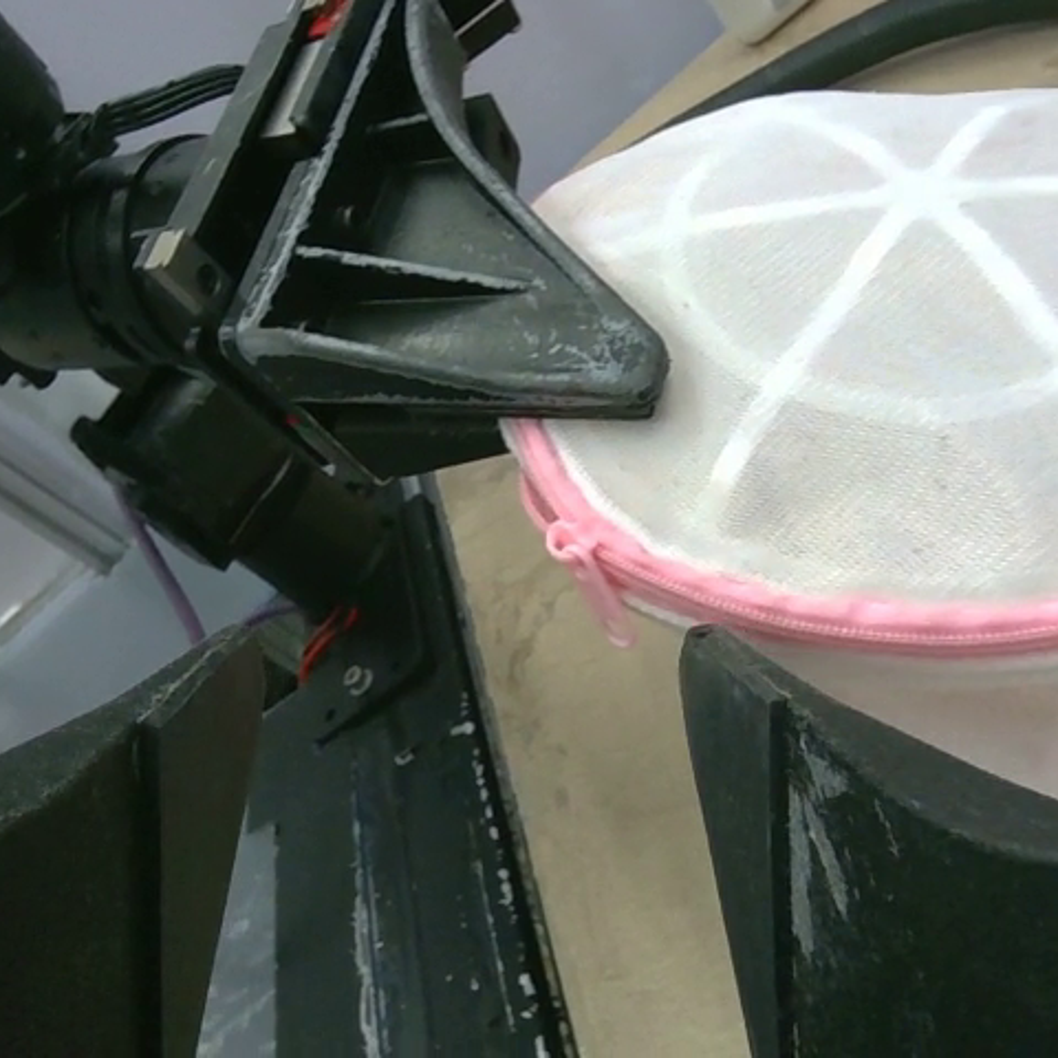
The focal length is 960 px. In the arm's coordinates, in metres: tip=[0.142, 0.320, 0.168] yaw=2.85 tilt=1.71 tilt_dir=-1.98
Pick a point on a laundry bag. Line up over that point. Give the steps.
Laundry bag: at (1003, 472)
Where the gripper would land: (907, 991)
Error right in the image ≈ 0.077 m
Error up in the image ≈ 0.004 m
Image right, in the arm's axes = (cos(yaw), sin(yaw)) = (cos(2.85), sin(2.85)) = (-0.958, 0.287)
Image up, in the arm's axes = (-sin(yaw), cos(yaw)) = (-0.287, -0.958)
Move = error right * image right + error up * image up = 0.077 * (-0.958, 0.287) + 0.004 * (-0.287, -0.958) = (-0.075, 0.018) m
Goal = tip + move = (0.142, 0.320) + (-0.075, 0.018) = (0.067, 0.338) m
Length of the move = sqrt((-0.075)^2 + 0.018^2) = 0.077 m
Already lined up (within 0.02 m)? 0.077 >= 0.02, so no
